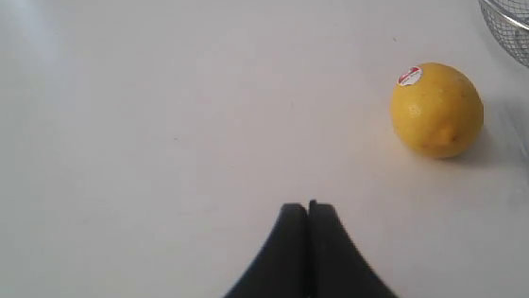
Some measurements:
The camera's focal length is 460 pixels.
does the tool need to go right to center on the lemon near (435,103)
Yes
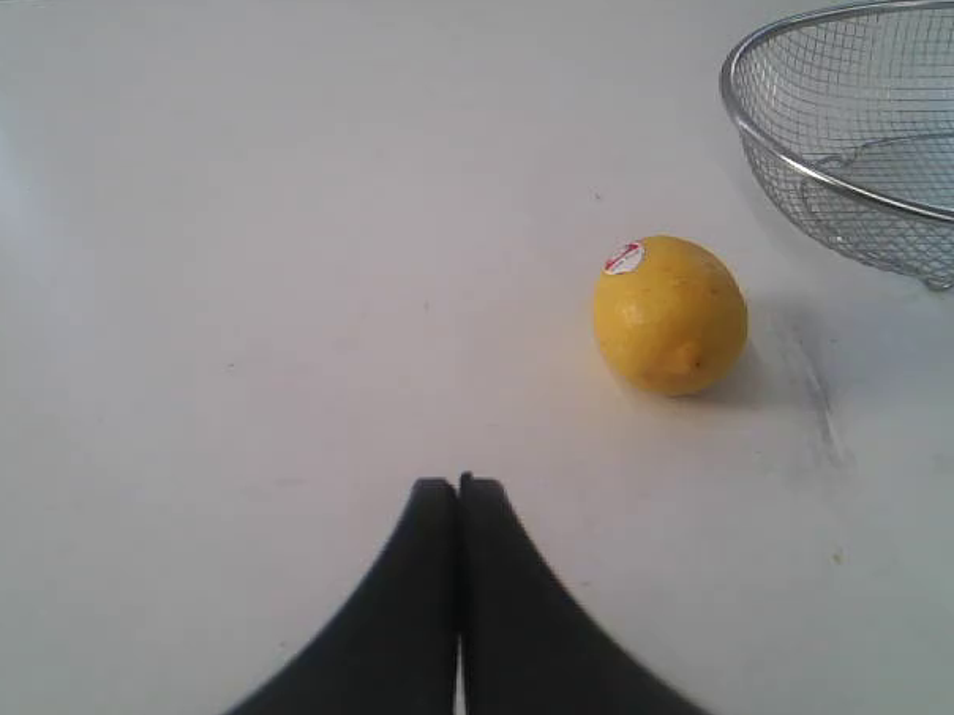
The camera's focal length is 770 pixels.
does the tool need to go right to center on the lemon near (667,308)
Yes
